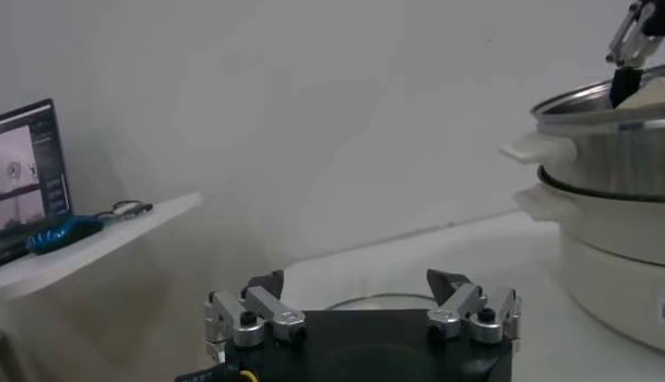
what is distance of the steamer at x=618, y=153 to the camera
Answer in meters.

0.271

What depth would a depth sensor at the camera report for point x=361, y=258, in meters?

0.685

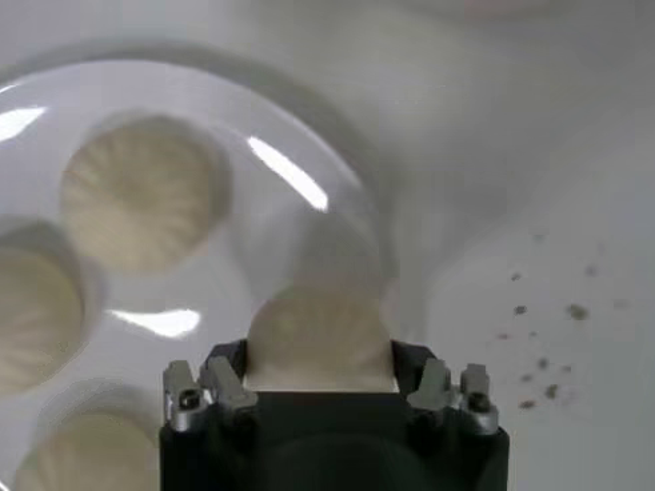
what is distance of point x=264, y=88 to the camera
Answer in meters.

0.268

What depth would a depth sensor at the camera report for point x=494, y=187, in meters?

0.294

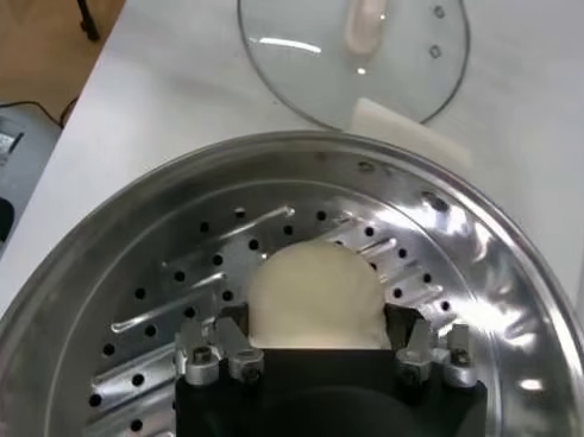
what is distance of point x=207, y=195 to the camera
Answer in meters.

0.237

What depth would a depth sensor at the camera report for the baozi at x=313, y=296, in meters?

0.217

